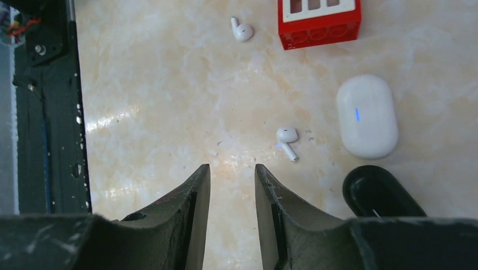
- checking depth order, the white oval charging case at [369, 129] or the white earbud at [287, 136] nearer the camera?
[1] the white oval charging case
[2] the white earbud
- 1
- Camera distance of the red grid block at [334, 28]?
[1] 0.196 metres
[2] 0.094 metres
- 1
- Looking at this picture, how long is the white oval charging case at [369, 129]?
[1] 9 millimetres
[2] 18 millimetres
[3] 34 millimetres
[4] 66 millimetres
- 4
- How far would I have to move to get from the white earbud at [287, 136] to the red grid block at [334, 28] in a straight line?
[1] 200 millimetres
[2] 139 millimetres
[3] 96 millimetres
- 3
